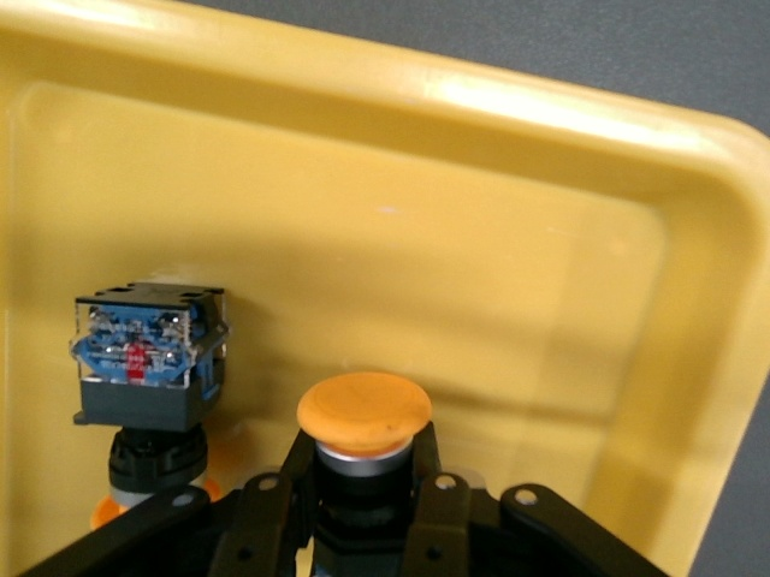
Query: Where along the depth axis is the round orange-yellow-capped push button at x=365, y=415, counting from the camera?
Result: The camera is 12.8cm from the round orange-yellow-capped push button at x=365, y=415.
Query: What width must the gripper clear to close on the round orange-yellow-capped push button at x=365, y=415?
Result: It's about 3.8cm across.
